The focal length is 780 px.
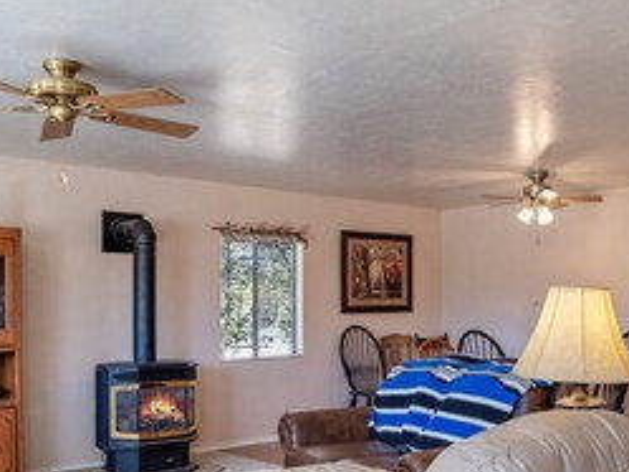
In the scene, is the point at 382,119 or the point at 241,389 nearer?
the point at 382,119

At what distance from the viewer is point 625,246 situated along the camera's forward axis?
6707 mm

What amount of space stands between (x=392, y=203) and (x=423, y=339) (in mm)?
1440

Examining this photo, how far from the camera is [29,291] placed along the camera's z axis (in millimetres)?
6090

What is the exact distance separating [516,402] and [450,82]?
60.3 inches

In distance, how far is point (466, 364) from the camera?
4.17 m

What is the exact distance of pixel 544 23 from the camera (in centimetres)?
289

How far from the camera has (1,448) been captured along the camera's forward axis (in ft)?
17.8

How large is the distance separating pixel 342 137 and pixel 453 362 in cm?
159

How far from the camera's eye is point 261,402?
7116mm

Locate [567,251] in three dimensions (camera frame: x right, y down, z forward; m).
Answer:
(2.43, 0.14, 7.25)

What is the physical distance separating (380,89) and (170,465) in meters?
3.38

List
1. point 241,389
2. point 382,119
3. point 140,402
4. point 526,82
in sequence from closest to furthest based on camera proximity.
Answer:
point 526,82 < point 382,119 < point 140,402 < point 241,389

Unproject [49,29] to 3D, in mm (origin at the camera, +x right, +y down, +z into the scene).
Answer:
(-962, -760, 3243)

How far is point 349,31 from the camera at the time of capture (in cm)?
310

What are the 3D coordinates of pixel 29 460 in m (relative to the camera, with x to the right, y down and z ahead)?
(-2.02, 1.65, 5.98)

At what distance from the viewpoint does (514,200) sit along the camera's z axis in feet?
20.5

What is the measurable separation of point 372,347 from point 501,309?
4.54ft

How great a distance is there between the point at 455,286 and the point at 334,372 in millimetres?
1717

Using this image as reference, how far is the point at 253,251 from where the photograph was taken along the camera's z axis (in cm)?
727

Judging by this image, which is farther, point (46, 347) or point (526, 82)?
point (46, 347)

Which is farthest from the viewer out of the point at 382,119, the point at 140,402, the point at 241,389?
the point at 241,389

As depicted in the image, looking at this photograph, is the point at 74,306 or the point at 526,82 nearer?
the point at 526,82
